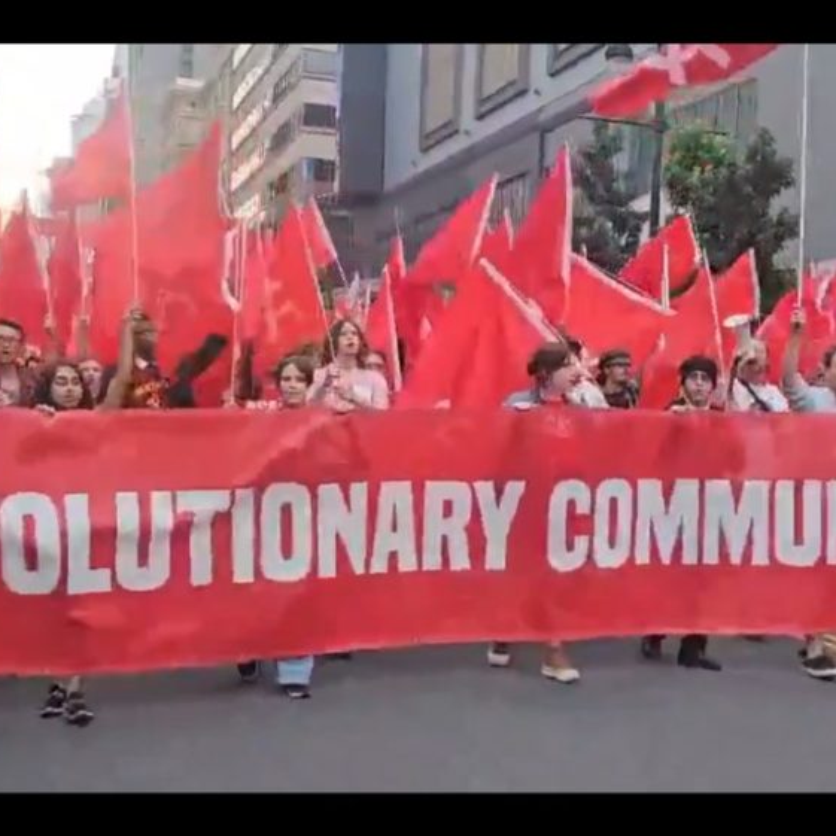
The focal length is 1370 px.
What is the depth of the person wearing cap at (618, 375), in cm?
754.7
